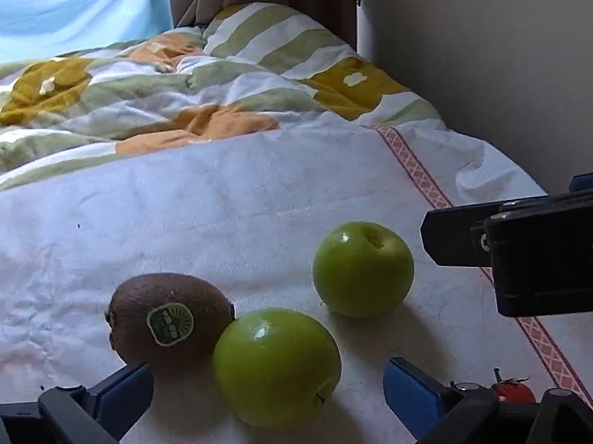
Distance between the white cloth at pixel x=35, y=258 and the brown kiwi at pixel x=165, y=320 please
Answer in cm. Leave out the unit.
14.7
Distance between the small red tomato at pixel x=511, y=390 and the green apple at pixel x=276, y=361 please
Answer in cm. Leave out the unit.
11.4
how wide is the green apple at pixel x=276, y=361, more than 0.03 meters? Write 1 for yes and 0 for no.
1
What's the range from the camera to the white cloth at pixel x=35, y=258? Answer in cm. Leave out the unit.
27.2
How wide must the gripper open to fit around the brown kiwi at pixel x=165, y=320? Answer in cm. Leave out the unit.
6.2
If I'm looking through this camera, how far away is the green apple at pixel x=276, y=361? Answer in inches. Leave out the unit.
6.6
